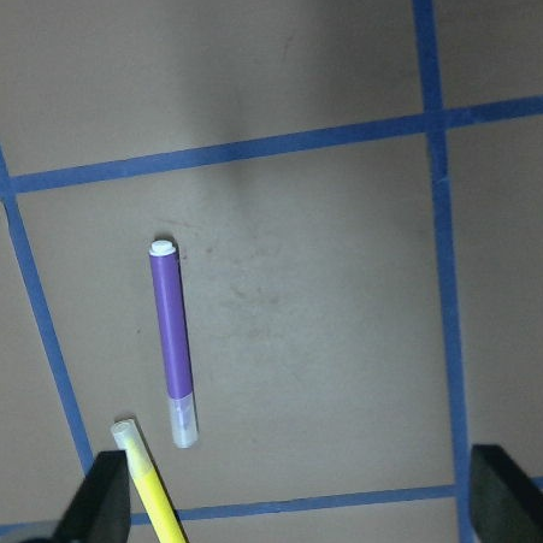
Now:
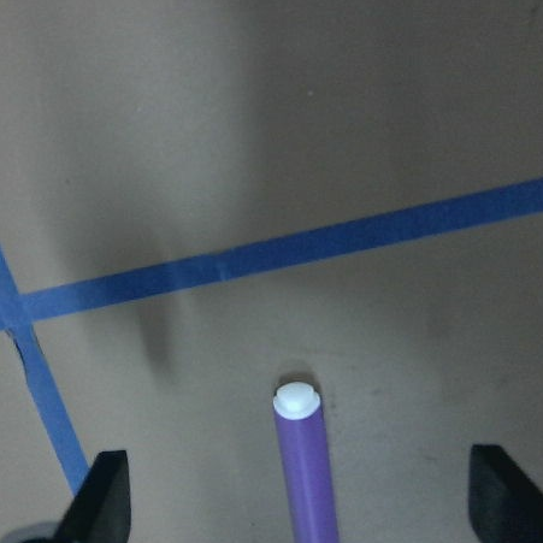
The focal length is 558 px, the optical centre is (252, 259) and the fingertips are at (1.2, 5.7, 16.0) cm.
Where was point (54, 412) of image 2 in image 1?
[24, 251]
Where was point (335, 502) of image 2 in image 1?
[187, 322]
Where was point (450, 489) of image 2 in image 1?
[250, 314]
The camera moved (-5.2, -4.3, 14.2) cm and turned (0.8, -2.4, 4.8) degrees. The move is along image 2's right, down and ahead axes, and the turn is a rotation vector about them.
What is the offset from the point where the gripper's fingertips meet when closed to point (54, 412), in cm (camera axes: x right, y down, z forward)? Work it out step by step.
Same point in image 1: (24, 251)
Lens distortion: small
Corrected for the turn = (24, 251) rotated by (-0.8, 2.4, -4.8) degrees = (51, 277)
Disparity in y = 277 - 412 = -135 px
Pixels from centre = 277 - 259 = 18 px
Depth = (focal length * move down - pixels from centre * move ahead) / disparity = (558 * (-4.3) - 18 * 14.2) / (-135) = (-2399.4 - 255.6) / (-135) = -2655 / (-135) = 19.7 cm
Right of the camera = (x - centre x) * depth / focal length = (54 - 252) * 19.7 / 558 = -7.0 cm
Down from the camera = (y - centre y) * depth / focal length = (412 - 259) * 19.7 / 558 = 5.4 cm
From the fingertips = (right, down, depth) - fingertips = (-7.0, 5.4, 19.7) - (1.2, 5.7, 16.0) = (-8.2, -0.3, 3.7) cm
Is that point where the fingertips would close? no
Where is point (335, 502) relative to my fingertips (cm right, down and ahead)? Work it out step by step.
Same point in image 1: (187, 322)
Lens distortion: small
Corrected for the turn = (187, 322) rotated by (-0.8, 2.4, -4.8) degrees = (216, 334)
Disparity in y = 334 - 502 = -168 px
Pixels from centre = 334 - 259 = 75 px
Depth = (focal length * move down - pixels from centre * move ahead) / disparity = (558 * (-4.3) - 75 * 14.2) / (-168) = (-2399.4 - 1065) / (-168) = -3464.4 / (-168) = 20.6 cm
Right of the camera = (x - centre x) * depth / focal length = (335 - 252) * 20.6 / 558 = 3.1 cm
Down from the camera = (y - centre y) * depth / focal length = (502 - 259) * 20.6 / 558 = 9.0 cm
From the fingertips = (right, down, depth) - fingertips = (3.1, 9.0, 20.6) - (1.2, 5.7, 16.0) = (1.9, 3.3, 4.6) cm
Is that point where the fingertips would close? no
